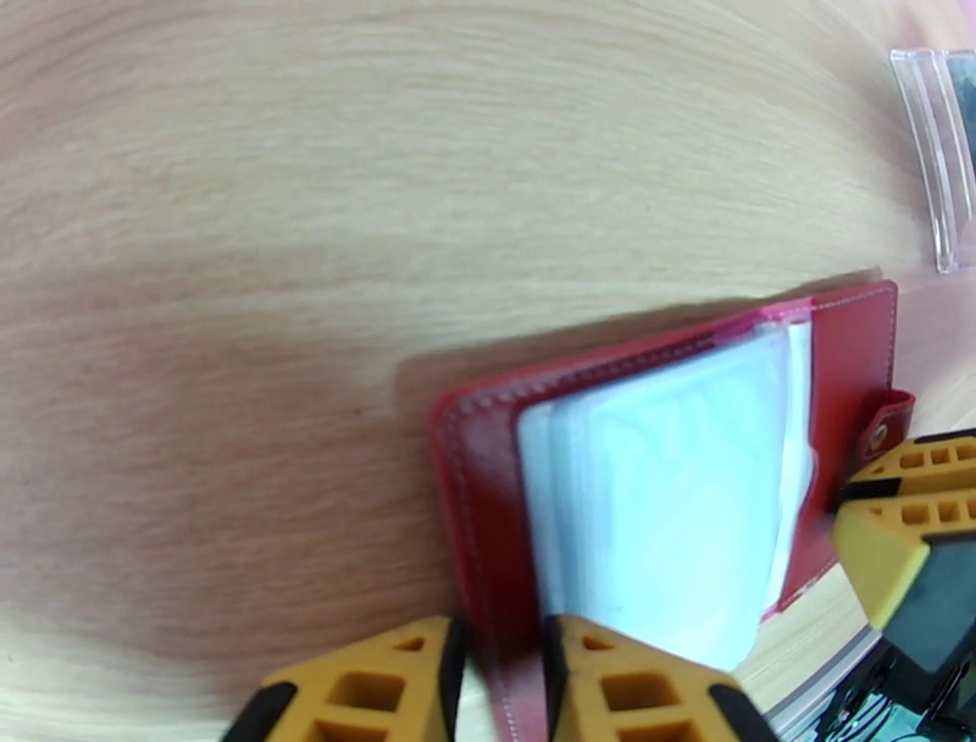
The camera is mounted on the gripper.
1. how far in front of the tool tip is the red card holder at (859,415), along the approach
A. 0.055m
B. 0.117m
A
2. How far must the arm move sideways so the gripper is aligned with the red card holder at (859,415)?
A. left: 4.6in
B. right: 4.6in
B
